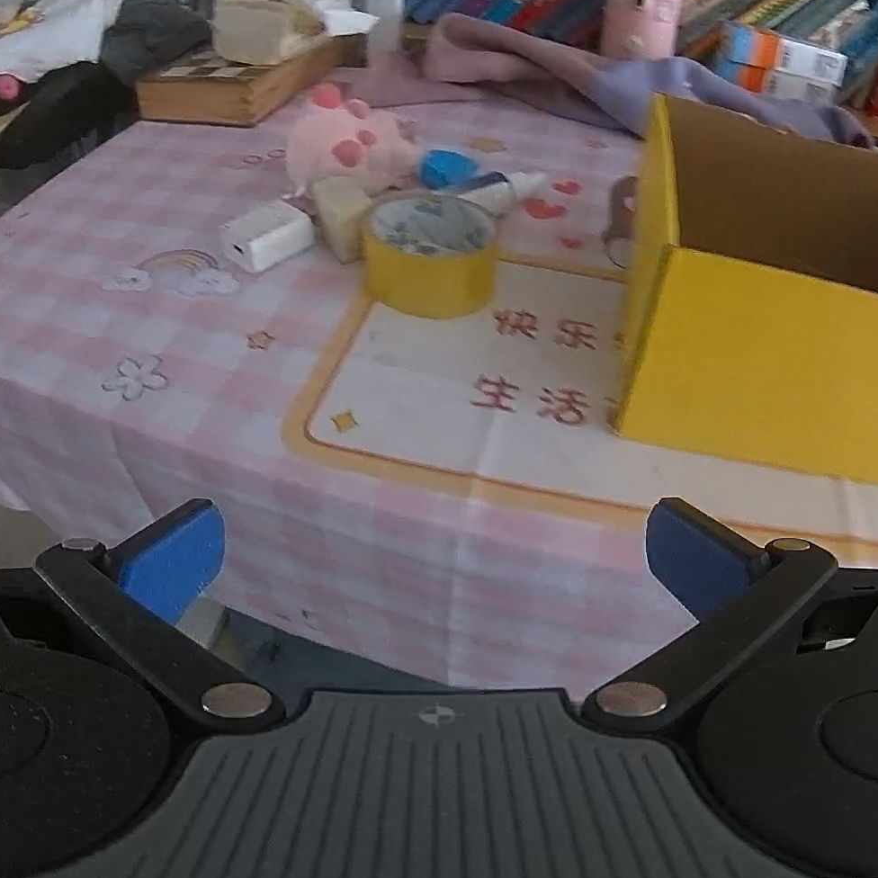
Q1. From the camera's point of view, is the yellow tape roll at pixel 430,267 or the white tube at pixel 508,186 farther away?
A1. white tube

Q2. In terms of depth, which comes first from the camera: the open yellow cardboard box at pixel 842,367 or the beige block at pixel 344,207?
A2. open yellow cardboard box

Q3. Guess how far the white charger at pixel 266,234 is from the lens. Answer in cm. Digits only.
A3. 44.0

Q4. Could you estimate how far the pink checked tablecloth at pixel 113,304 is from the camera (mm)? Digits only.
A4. 421

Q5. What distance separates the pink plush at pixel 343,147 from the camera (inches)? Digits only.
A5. 18.4

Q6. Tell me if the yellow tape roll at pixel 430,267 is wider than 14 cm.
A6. no

